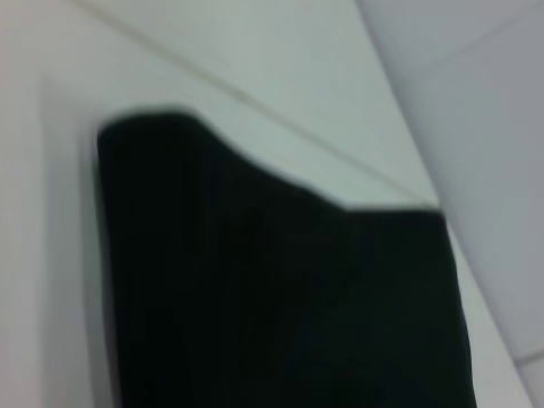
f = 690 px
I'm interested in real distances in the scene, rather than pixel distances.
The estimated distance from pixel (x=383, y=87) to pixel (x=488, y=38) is 0.136 meters.
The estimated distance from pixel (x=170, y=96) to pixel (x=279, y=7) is 0.296 meters.
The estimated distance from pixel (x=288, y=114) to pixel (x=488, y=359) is 0.350 meters.
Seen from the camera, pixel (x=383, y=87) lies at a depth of 0.884 meters.
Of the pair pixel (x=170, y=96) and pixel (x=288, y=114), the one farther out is pixel (x=288, y=114).
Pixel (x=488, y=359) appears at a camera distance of 0.715 meters.
